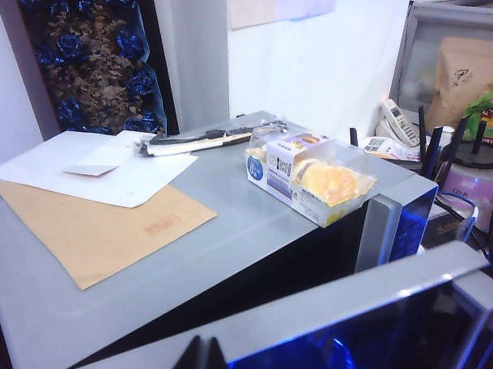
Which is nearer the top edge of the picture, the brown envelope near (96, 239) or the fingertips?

The brown envelope near (96, 239) is nearer the top of the picture than the fingertips.

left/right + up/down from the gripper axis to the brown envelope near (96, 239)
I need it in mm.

Move the gripper 128 mm to the left and 124 mm down.

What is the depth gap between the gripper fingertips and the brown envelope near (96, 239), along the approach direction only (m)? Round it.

About 0.22 m along the axis.

